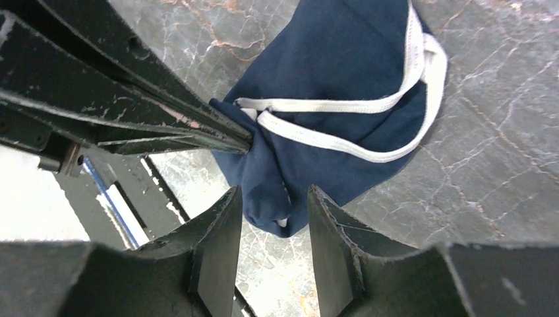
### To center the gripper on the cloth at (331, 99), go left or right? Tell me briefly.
Right!

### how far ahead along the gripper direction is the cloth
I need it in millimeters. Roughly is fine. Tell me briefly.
45 mm along the approach axis.

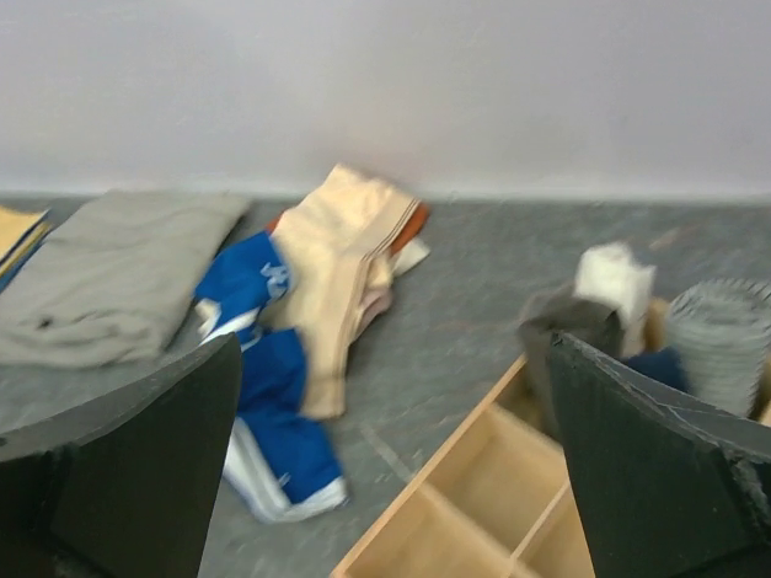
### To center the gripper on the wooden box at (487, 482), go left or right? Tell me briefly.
Right!

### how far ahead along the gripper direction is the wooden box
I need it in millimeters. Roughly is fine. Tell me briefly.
54 mm along the approach axis.

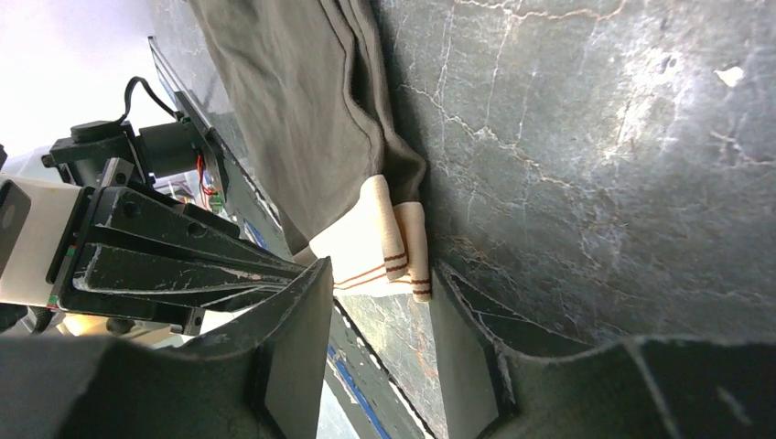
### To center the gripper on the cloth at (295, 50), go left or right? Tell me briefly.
Left!

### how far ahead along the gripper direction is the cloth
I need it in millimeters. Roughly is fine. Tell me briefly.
81 mm along the approach axis.

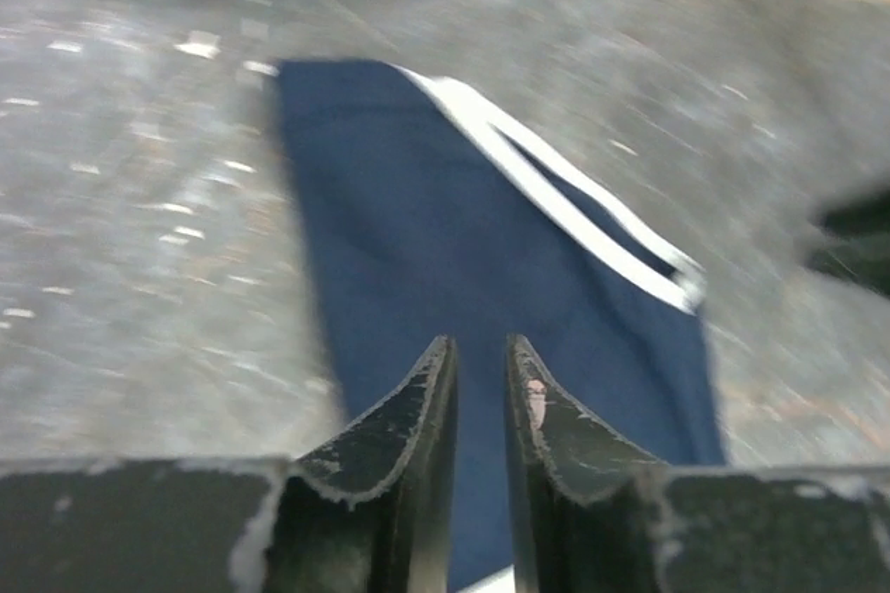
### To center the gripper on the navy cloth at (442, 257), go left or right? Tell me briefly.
Left!

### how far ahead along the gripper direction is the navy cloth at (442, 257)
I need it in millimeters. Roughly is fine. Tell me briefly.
77 mm along the approach axis.

